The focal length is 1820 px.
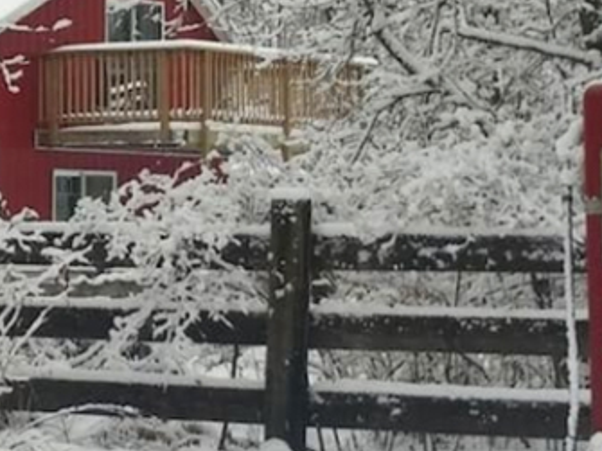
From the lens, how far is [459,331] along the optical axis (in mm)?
9050

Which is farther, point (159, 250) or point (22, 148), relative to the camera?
point (22, 148)

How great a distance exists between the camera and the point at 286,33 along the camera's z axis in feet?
45.2

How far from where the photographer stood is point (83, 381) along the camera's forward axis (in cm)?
962

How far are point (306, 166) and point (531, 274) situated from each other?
265 cm

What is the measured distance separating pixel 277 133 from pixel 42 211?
4.34 meters

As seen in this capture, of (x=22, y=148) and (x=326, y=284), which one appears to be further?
(x=22, y=148)

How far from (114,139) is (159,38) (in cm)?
324

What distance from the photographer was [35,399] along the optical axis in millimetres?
9720

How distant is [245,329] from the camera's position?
9.42 m

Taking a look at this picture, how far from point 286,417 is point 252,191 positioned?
1523 millimetres

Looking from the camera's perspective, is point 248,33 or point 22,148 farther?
point 22,148

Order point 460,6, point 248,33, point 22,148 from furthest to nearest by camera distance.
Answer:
point 22,148
point 248,33
point 460,6

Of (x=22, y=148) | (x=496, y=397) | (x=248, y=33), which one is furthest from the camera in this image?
(x=22, y=148)

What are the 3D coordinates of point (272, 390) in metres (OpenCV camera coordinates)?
(-0.15, 0.84, 9.23)

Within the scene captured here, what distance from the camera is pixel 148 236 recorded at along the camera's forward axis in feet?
31.1

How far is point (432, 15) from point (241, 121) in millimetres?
14451

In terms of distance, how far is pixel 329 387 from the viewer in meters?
9.23

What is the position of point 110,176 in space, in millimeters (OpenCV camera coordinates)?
(-2847, -725, 27228)

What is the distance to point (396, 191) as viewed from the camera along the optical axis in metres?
9.67

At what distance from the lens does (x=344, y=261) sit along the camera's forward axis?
9298 millimetres

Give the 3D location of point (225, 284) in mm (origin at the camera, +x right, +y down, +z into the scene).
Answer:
(-400, 314, 9657)

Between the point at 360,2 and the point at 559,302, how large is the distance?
7.03 feet
